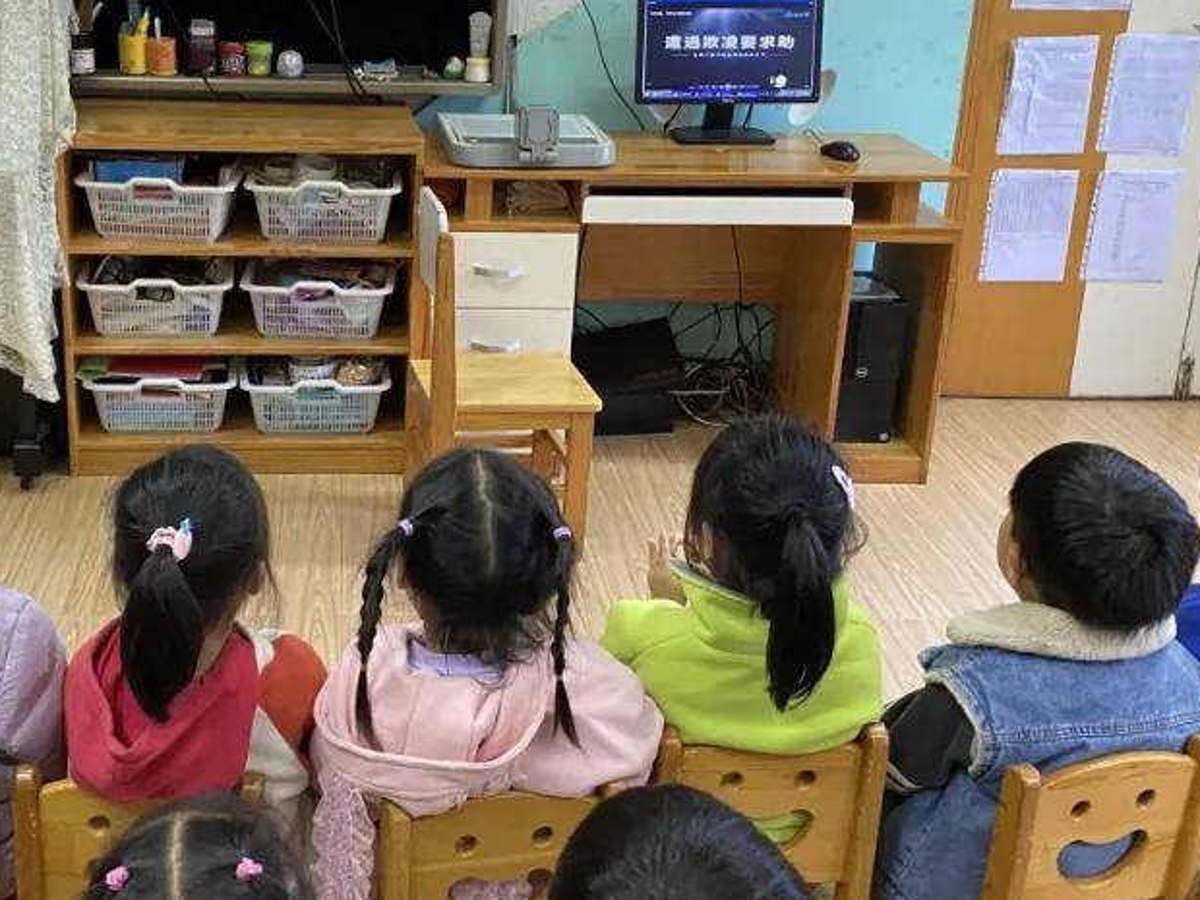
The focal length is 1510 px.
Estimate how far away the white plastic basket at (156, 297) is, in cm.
345.7
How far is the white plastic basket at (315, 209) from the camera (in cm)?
340.0
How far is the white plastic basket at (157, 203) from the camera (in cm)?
337.9
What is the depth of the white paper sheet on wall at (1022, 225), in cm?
402.7
